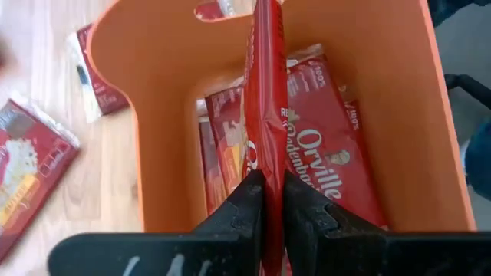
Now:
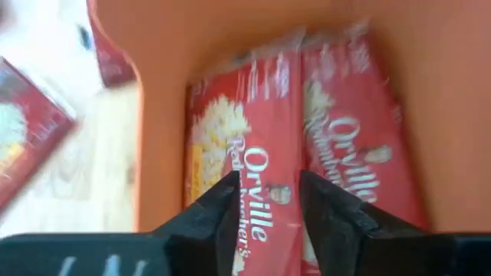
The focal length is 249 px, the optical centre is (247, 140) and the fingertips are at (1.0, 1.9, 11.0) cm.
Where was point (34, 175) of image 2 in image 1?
[47, 201]
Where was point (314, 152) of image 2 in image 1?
[289, 159]
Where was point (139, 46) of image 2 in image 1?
[129, 82]
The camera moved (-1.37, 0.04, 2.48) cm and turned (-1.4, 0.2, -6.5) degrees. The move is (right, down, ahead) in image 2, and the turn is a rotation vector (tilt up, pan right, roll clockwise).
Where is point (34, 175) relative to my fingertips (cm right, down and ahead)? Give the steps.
Same point in image 1: (47, 201)
Lens distortion: small
Corrected for the turn = (47, 201) rotated by (1.4, -0.2, 6.5) degrees = (41, 172)
Parallax in x = 41 - 34 = 7 px, too small to triangulate
Depth by eye ≈ 24.6 cm
Right of the camera ≈ -21.3 cm
Down from the camera ≈ 3.5 cm
From the fingertips = (right, down, depth) - fingertips = (-21.3, 3.5, 24.6) - (1.0, 1.9, 11.0) = (-22.3, 1.6, 13.6) cm
Between the fingers? no
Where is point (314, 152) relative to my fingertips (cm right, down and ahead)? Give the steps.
Same point in image 1: (289, 159)
Lens distortion: small
Corrected for the turn = (289, 159) rotated by (1.4, -0.2, 6.5) degrees = (286, 157)
Parallax in x = 286 - 314 = -28 px
Pixels from centre = 286 - 247 = 39 px
Depth = (focal length × move right - pixels from centre × move ahead) / parallax = (249 × (-1.37) - 39 × 2.48) / (-28) = (-341.13 - 96.72) / (-28) = -437.85 / (-28) = 15.6 cm
Right of the camera = (x - centre x) × depth / focal length = (314 - 247) × 15.6 / 249 = 4.2 cm
Down from the camera = (y - centre y) × depth / focal length = (152 - 140) × 15.6 / 249 = 0.8 cm
From the fingertips = (right, down, depth) - fingertips = (4.2, 0.8, 15.6) - (1.0, 1.9, 11.0) = (3.2, -1.1, 4.6) cm
Between the fingers? no
